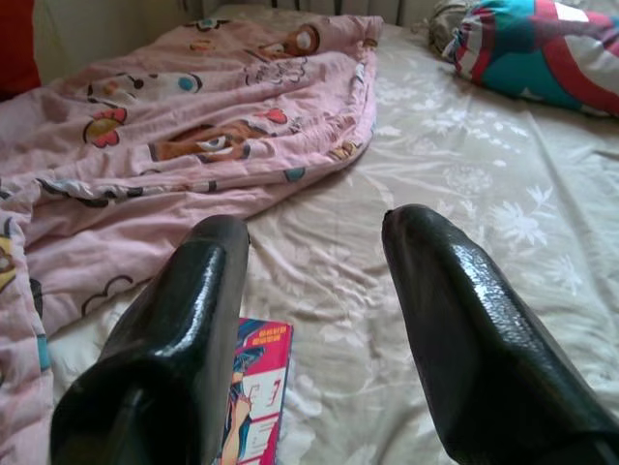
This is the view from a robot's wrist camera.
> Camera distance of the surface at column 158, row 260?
463 mm
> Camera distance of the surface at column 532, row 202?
636 mm
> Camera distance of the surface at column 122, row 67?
849 mm
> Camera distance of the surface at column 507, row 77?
908 mm
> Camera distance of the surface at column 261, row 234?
541 mm
